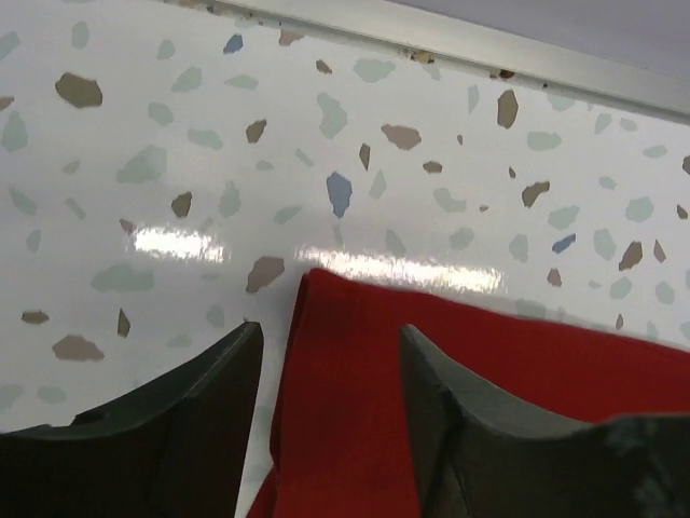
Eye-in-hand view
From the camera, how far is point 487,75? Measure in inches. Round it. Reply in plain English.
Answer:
The camera sees point 487,75 at a depth of 9in.
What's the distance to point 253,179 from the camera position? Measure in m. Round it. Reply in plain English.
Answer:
Point 253,179 appears at a camera distance of 0.20m.
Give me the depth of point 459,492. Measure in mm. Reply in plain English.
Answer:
In this image, the depth of point 459,492 is roughly 72mm.
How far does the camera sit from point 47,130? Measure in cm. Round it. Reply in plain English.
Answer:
Point 47,130 sits 18cm from the camera.
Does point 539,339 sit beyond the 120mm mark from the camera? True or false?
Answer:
True
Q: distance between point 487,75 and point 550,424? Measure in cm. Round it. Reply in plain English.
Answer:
Measured in 3D, the distance from point 487,75 to point 550,424 is 20cm.
